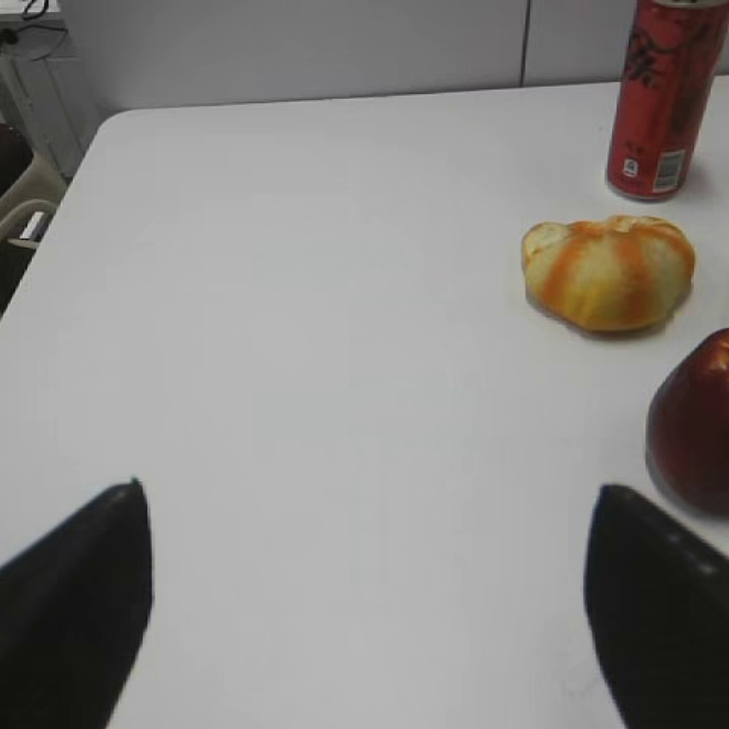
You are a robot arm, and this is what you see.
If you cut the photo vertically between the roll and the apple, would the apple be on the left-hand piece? no
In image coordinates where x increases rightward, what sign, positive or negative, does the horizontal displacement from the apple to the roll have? negative
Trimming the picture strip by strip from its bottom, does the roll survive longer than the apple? yes
